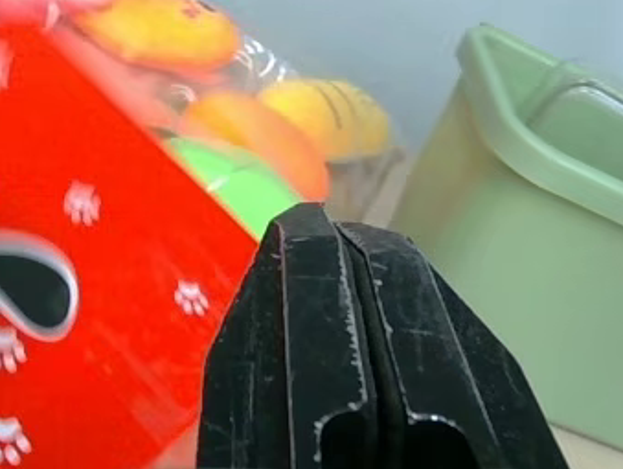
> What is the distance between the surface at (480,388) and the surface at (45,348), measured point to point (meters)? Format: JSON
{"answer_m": 0.12}
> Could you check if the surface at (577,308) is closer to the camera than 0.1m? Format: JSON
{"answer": false}
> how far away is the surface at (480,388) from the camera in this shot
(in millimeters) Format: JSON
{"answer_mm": 67}
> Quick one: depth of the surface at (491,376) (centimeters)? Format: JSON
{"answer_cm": 7}
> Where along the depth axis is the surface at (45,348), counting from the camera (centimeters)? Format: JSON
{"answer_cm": 16}
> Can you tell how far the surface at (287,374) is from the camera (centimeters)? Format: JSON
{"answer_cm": 6}
